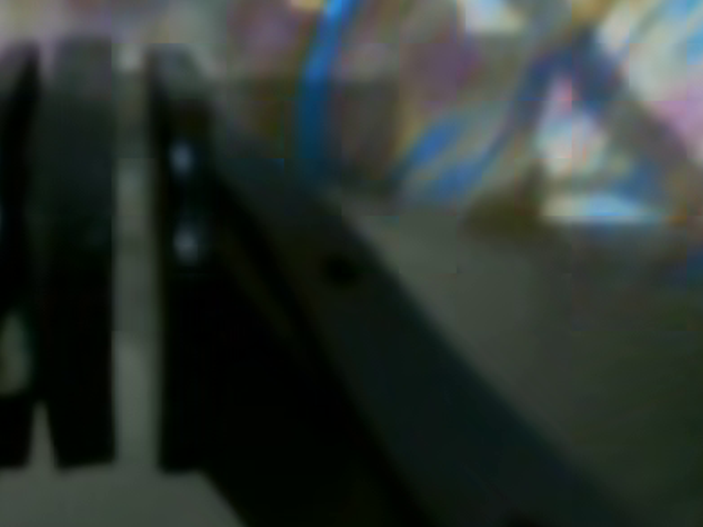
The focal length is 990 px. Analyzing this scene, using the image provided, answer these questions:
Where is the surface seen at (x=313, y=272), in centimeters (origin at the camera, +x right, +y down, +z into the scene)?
(-0.3, 0.1, 8.3)

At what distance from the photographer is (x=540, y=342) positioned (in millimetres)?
990

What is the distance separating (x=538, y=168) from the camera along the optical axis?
175 mm

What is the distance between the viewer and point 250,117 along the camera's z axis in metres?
0.155

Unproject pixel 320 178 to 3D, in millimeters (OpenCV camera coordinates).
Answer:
(-6, -14, 164)

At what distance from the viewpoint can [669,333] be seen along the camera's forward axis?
101.7 centimetres

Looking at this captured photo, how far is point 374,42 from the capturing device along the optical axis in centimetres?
15.8

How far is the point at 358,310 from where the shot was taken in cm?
8.0

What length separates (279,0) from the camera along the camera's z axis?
0.150 meters

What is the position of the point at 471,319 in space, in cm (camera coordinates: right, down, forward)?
(10.2, 4.9, 96.4)

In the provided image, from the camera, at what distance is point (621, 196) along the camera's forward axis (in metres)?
0.182

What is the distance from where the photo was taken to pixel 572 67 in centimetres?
17.0
